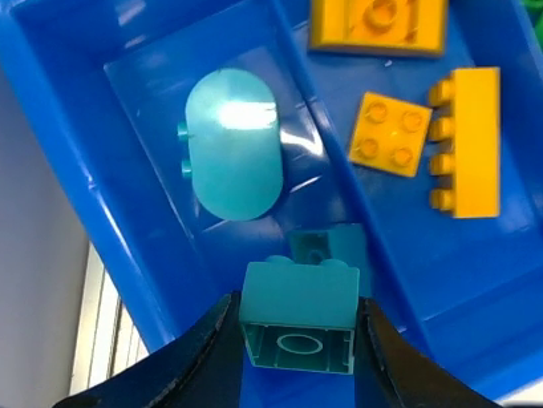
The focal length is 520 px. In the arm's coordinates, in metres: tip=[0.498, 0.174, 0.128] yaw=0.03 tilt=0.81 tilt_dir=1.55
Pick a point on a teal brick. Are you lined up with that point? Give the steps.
Teal brick: pixel (300, 318)
Where the gripper would land, going straight down: (300, 305)
Gap right in the picture ~ 0.000 m
Gap up in the picture ~ -0.001 m
Picture right, in the arm's axes = (cos(yaw), sin(yaw)) = (cos(0.03), sin(0.03)) = (1.000, 0.030)
Picture up, in the arm's axes = (-sin(yaw), cos(yaw)) = (-0.030, 1.000)
Move = gap right * picture right + gap up * picture up = 0.000 * (1.000, 0.030) + (-0.001) * (-0.030, 1.000) = (0.000, -0.001) m
Goal = tip + move = (0.498, 0.174) + (0.000, -0.001) = (0.498, 0.173) m
Distance to move = sqrt(0.000**2 + (-0.001)**2) = 0.001 m
Lined up (within 0.02 m)? 0.001 < 0.02, so yes
